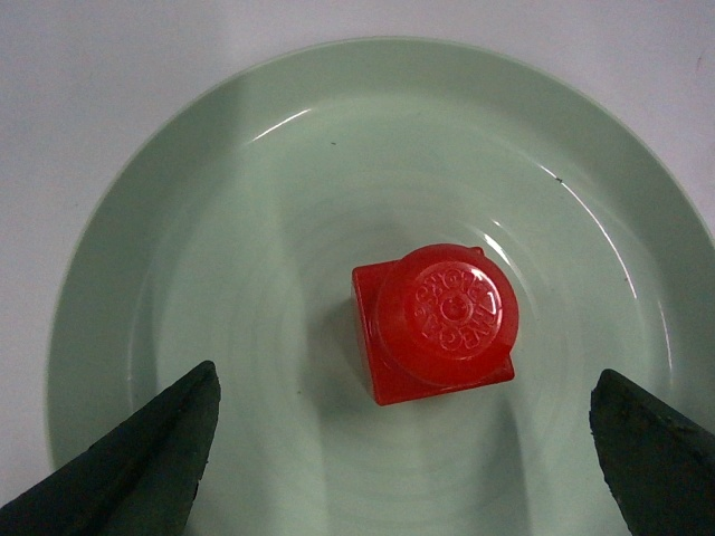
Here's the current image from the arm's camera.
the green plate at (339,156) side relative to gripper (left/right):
left
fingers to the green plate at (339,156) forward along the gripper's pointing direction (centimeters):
7.0
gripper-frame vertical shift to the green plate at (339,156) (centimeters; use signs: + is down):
-3.1
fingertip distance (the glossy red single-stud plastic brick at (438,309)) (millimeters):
24
